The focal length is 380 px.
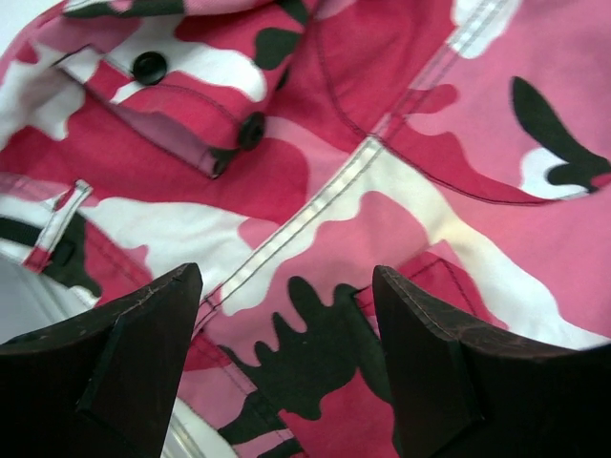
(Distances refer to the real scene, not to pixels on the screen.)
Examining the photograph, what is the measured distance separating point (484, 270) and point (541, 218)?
45mm

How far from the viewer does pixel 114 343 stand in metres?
0.083

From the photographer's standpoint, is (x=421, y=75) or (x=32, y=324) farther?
(x=32, y=324)

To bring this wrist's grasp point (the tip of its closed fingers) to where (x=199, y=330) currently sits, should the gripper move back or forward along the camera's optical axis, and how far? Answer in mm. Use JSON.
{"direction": "forward", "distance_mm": 25}

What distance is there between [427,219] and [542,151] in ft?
0.235

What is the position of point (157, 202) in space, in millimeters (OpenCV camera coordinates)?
(-68, -14, 179)

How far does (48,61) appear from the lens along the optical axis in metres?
0.144

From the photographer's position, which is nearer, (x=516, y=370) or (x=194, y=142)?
(x=516, y=370)

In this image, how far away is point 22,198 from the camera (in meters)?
0.177

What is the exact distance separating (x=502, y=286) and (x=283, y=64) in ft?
0.478

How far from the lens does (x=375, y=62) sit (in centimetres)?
17.3

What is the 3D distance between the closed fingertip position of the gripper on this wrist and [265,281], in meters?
0.024

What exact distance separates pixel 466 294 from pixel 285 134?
0.110 m

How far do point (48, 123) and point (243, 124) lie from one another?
3.68 inches

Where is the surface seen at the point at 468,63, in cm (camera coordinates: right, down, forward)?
(8.1, -8.1, 17.7)

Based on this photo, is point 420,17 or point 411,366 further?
point 420,17

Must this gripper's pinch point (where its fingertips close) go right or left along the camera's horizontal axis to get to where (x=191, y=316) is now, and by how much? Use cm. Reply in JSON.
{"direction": "left", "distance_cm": 3.5}

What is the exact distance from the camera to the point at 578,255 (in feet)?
0.636

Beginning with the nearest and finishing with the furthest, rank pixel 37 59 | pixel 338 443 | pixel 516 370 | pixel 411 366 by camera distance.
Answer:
pixel 516 370 < pixel 411 366 < pixel 37 59 < pixel 338 443

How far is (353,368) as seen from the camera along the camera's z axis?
0.167 meters

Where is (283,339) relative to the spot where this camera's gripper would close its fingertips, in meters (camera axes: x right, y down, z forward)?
(-0.002, 0.032, 0.021)

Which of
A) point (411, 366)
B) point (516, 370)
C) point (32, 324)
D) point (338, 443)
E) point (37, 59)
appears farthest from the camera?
point (32, 324)

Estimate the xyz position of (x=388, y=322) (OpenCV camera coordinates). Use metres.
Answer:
(0.030, 0.030, 0.126)

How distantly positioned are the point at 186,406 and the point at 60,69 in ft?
0.544

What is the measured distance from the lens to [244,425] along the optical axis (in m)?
0.183

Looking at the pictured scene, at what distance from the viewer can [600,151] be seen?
0.616ft

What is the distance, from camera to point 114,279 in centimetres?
18.4
